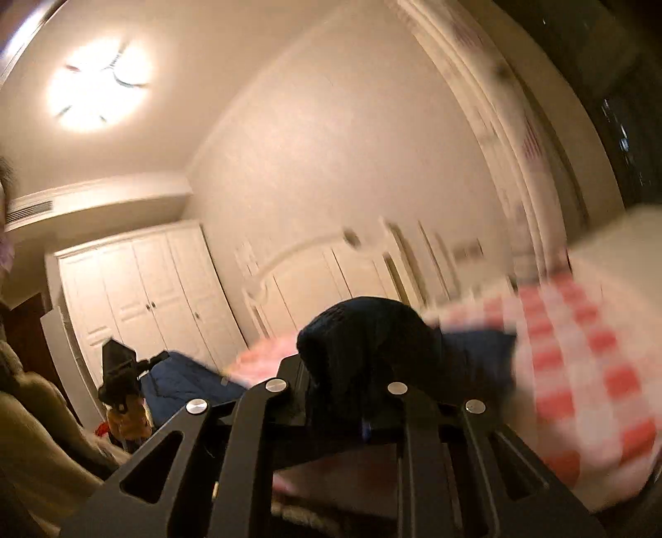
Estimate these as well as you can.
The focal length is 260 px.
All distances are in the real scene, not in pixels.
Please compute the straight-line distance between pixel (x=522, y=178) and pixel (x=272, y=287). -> Just about 190.2 cm.
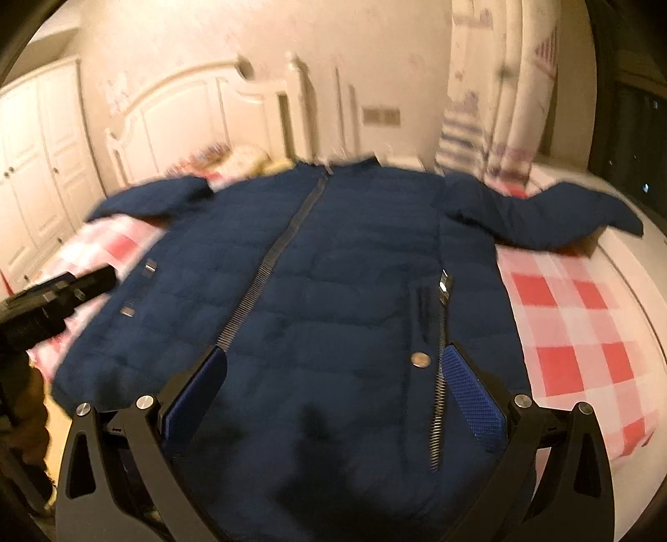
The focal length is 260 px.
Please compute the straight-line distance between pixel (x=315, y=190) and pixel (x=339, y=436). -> Just about 39.6 cm.
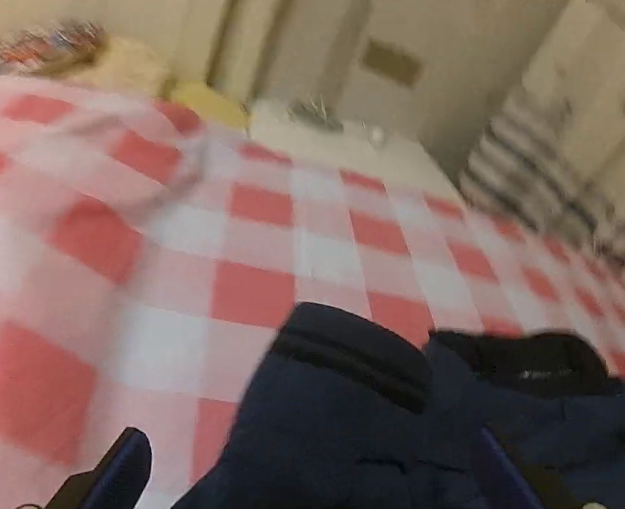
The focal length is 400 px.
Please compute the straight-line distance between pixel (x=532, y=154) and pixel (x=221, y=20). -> Just about 83.1 cm.
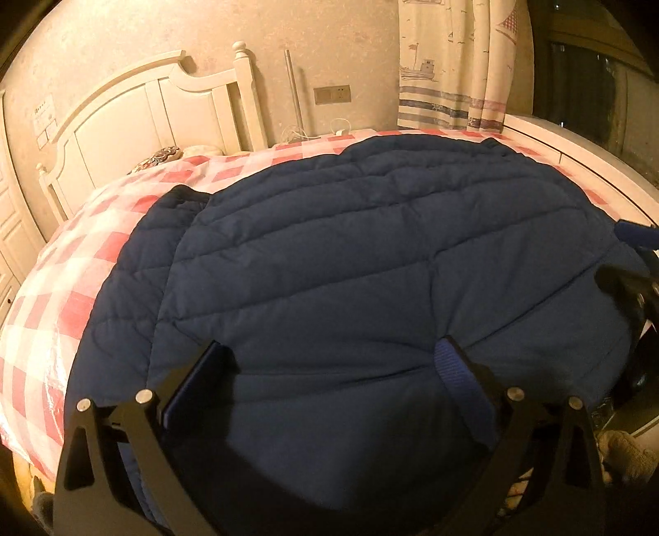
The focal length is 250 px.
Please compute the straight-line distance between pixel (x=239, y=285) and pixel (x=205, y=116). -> Just about 118.0 cm.
